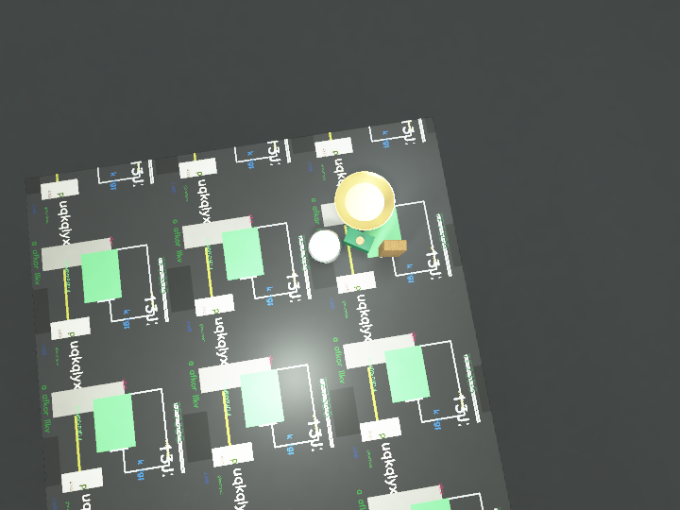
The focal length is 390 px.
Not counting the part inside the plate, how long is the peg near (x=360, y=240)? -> 10 millimetres
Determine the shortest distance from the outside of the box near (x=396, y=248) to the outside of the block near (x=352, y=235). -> 19 millimetres
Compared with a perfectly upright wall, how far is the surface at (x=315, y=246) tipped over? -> 90°
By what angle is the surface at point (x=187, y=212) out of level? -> 0°
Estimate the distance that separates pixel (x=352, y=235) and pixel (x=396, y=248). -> 138 millimetres
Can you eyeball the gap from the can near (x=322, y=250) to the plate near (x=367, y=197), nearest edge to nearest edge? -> 38 millimetres
